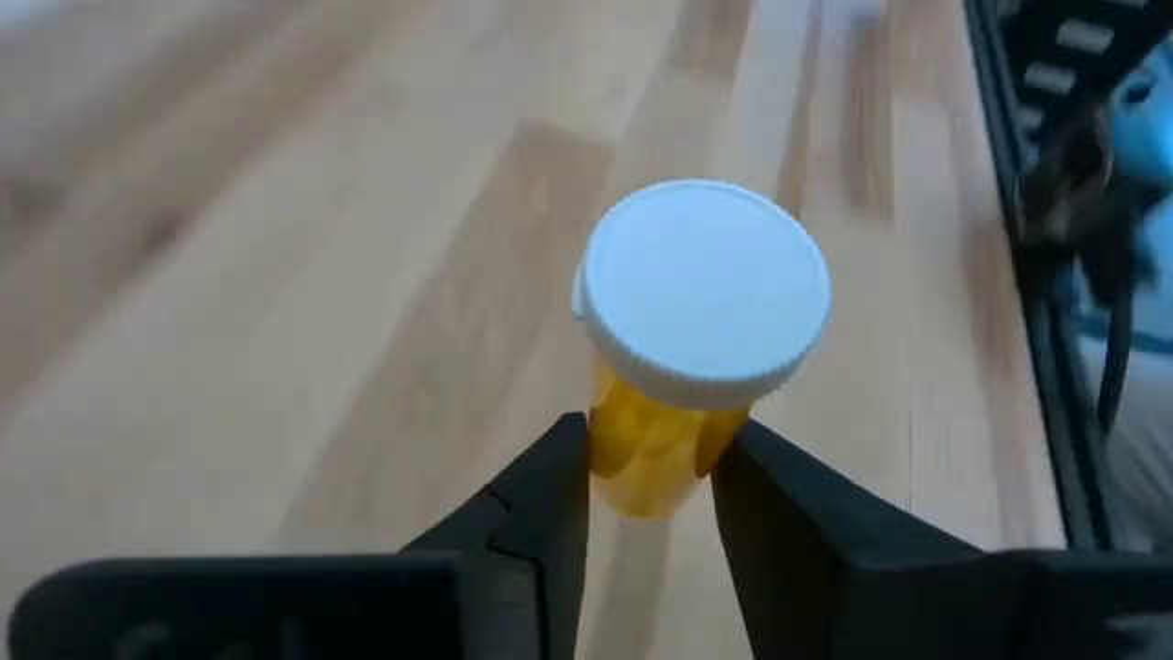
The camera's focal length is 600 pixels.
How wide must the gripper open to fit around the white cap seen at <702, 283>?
27 millimetres.

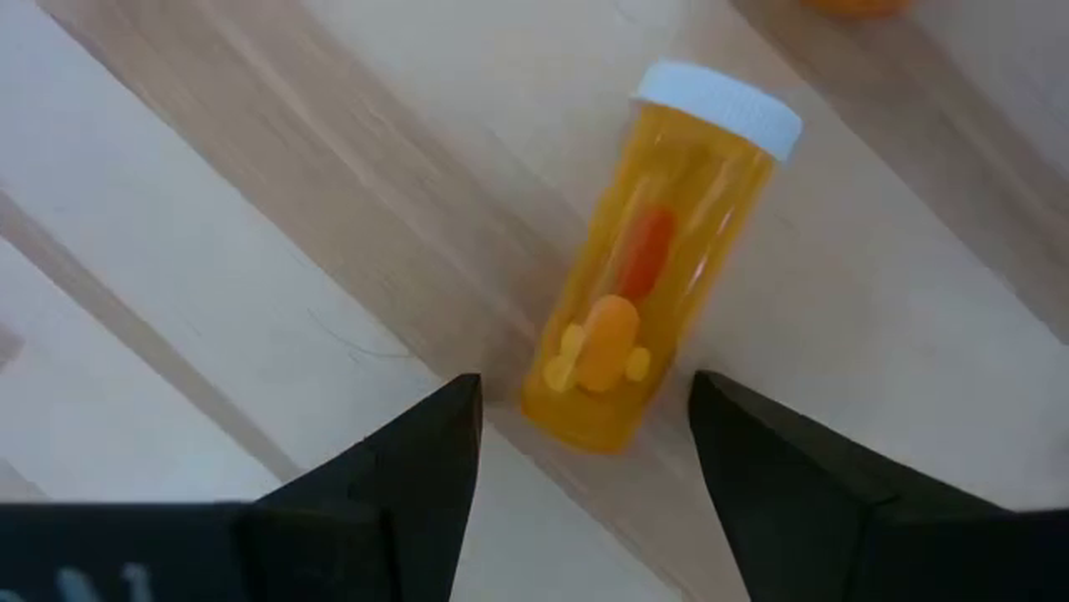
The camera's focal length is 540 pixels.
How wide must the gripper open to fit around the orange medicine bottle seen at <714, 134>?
23 millimetres.

